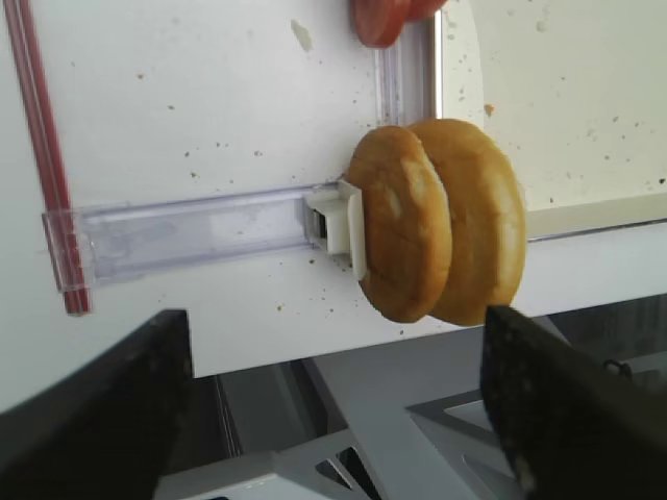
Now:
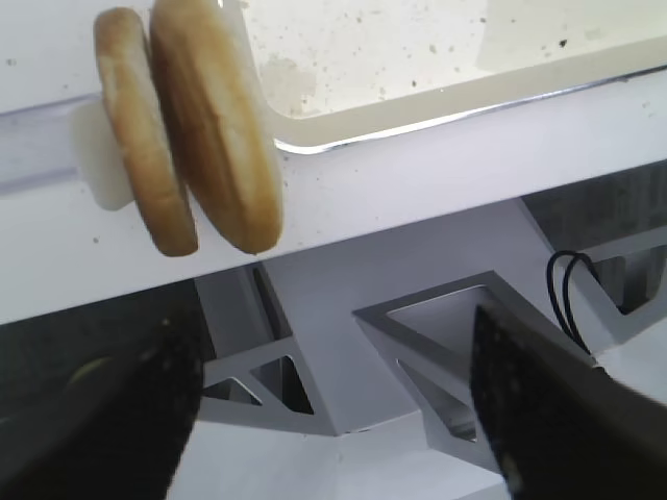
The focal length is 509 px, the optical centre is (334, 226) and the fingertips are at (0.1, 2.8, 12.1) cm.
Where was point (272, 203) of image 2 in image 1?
[517, 282]
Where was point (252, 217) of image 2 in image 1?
[501, 292]
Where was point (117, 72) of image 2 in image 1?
[423, 174]
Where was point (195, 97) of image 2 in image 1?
[462, 197]
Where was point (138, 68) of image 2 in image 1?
[433, 172]
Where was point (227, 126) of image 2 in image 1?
[505, 221]
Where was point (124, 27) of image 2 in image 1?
[416, 142]
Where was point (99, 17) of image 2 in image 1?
[386, 131]
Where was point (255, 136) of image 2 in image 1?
[522, 231]
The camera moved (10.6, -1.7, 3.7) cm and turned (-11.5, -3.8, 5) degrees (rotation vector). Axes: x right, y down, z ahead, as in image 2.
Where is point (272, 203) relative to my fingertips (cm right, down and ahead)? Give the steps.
Match in image 1: (517, 282)
Lens distortion: small
Without the rotation = (517, 282) rotated by (11.5, 3.8, -5) degrees = (556, 162)
Disparity in x = 556 - 272 = 284 px
Pixels from centre = 556 - 334 = 222 px
Depth = (focal length * move right - pixels from centre * move ahead) / disparity = (509 * 10.6 - 222 * 3.7) / 284 = (5395.4 - 821.4) / 284 = 4574 / 284 = 16.1 cm
Right of the camera = (x - centre x) * depth / focal length = (272 - 334) * 16.1 / 509 = -2.0 cm
Down from the camera = (y - centre y) * depth / focal length = (203 - 226) * 16.1 / 509 = -0.7 cm
From the fingertips = (right, down, depth) - fingertips = (-2.0, -0.7, 16.1) - (0.1, 2.8, 12.1) = (-2.1, -3.5, 4.0) cm
Between the fingers? no
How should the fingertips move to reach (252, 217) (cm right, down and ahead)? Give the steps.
Match in image 1: (501, 292)
Lens distortion: small
Without the rotation = (501, 292) rotated by (11.5, 3.8, -5) degrees = (540, 173)
Disparity in x = 540 - 252 = 288 px
Pixels from centre = 540 - 334 = 206 px
Depth = (focal length * move right - pixels from centre * move ahead) / disparity = (509 * 10.6 - 206 * 3.7) / 288 = (5395.4 - 762.2) / 288 = 4633.2 / 288 = 16.1 cm
Right of the camera = (x - centre x) * depth / focal length = (252 - 334) * 16.1 / 509 = -2.6 cm
Down from the camera = (y - centre y) * depth / focal length = (217 - 226) * 16.1 / 509 = -0.3 cm
From the fingertips = (right, down, depth) - fingertips = (-2.6, -0.3, 16.1) - (0.1, 2.8, 12.1) = (-2.7, -3.1, 4.0) cm
Between the fingers? no
